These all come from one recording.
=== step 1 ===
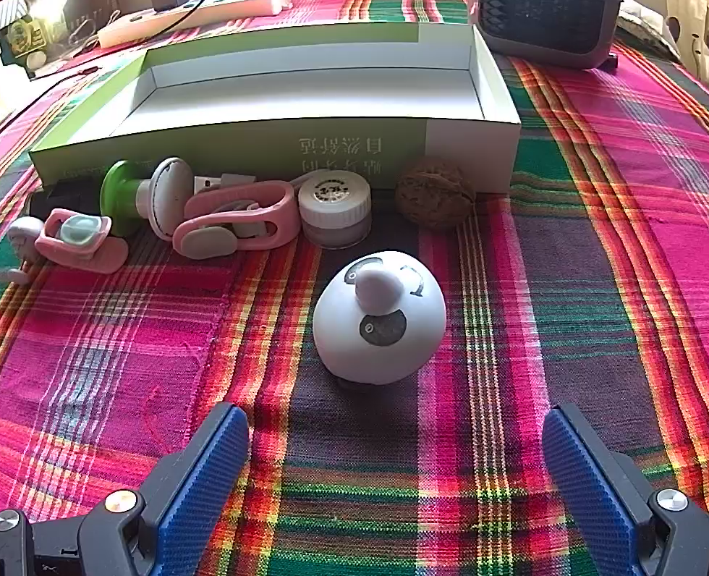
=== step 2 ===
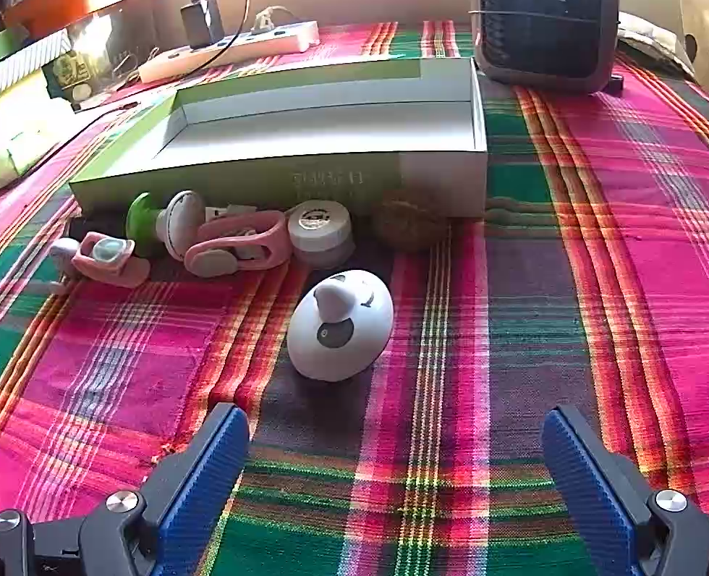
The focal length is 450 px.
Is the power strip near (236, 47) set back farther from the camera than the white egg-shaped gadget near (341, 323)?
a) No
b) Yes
b

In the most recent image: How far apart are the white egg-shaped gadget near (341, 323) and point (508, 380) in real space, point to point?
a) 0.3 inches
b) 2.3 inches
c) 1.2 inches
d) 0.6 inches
b

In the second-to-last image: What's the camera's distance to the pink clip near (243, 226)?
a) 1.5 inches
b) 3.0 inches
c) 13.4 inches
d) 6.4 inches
d

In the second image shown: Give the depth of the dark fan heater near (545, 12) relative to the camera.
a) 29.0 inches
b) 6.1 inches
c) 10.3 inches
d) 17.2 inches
c

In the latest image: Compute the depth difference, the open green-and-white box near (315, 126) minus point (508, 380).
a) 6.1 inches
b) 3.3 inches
a

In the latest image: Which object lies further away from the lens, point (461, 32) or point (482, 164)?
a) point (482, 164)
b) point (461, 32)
b

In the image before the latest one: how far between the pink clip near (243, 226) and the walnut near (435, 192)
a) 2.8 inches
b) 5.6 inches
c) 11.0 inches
a

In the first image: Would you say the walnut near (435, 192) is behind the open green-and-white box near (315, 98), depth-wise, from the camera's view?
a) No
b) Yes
a

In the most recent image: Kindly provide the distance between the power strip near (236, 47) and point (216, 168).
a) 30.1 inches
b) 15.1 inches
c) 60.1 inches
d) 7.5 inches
b

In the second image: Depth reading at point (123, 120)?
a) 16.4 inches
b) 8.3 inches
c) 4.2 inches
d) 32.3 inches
a

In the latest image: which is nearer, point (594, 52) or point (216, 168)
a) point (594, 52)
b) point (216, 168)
b

